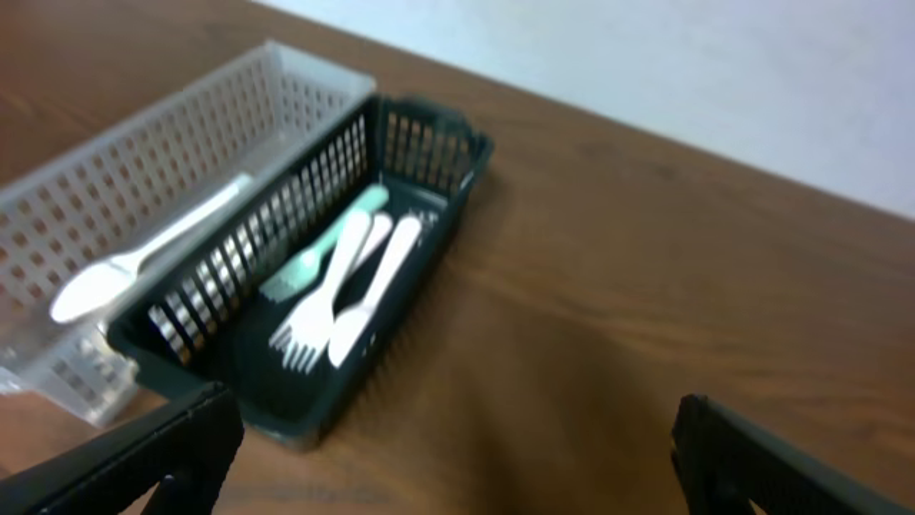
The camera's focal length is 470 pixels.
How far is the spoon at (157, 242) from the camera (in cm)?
36.2
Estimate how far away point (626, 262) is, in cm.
44.7
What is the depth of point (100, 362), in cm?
25.7
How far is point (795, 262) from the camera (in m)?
0.484
